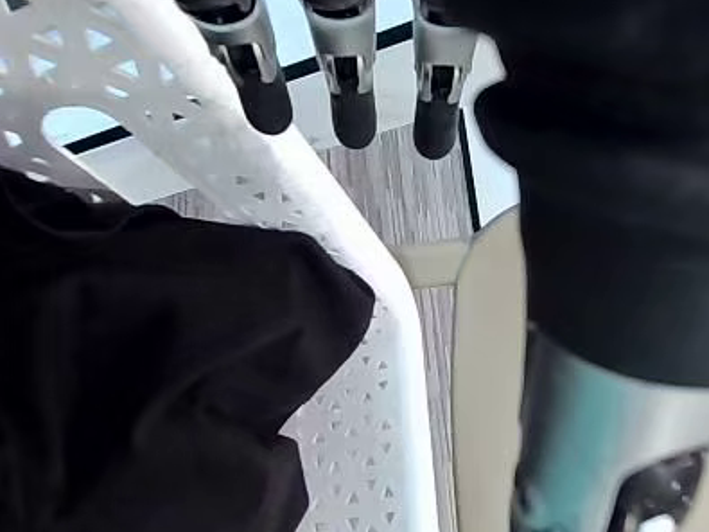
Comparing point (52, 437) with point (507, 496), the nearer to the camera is point (52, 437).
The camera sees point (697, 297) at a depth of 5.8 centimeters.
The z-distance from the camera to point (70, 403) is 19.6 centimeters.
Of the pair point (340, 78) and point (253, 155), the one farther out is point (253, 155).
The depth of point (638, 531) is 8.2 centimeters.
